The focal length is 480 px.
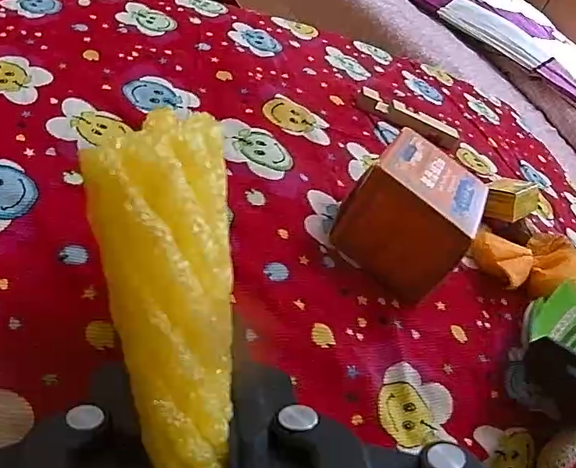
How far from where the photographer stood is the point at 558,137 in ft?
2.73

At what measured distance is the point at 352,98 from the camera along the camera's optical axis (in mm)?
301

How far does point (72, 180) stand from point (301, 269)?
0.09 metres

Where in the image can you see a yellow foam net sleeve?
(165, 249)

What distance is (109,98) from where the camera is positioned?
20.5cm

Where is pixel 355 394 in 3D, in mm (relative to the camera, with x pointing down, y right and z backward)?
(54, 24, -155)

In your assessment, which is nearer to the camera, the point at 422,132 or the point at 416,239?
the point at 416,239

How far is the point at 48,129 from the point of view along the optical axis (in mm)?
176

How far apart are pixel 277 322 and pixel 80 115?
122 millimetres

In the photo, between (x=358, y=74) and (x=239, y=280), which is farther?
(x=358, y=74)

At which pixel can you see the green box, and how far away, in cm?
(556,316), 18.3 cm

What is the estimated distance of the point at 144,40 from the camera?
25.2 centimetres

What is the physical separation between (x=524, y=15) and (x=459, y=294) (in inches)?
76.20

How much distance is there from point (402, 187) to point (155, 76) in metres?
0.14

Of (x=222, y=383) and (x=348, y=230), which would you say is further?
(x=348, y=230)

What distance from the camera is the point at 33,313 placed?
126 millimetres

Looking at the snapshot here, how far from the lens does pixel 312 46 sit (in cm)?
33.3

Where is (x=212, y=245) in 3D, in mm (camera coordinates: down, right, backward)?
(2, -12, -78)

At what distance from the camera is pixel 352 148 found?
25.8 centimetres
